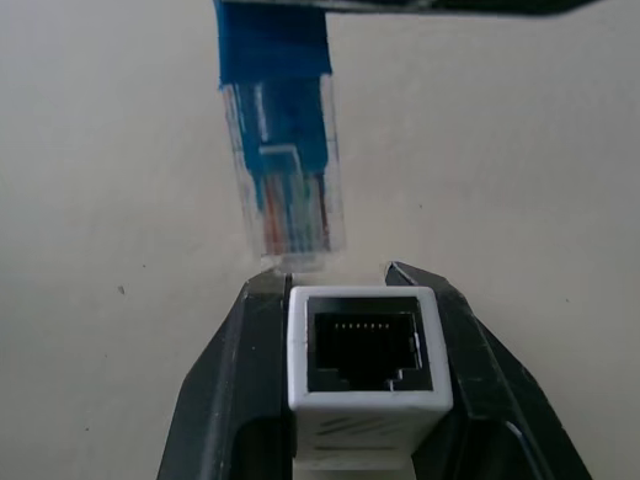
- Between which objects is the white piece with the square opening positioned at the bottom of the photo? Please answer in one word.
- Jaws
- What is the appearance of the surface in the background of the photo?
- The background is a plain, pale surface with a few small dark specks.
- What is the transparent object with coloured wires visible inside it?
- A network cable plug
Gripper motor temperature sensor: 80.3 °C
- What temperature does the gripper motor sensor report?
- The gripper motor sensor reports a temperature of 80.3 °C.
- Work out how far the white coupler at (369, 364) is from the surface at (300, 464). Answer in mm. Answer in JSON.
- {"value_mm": 22}
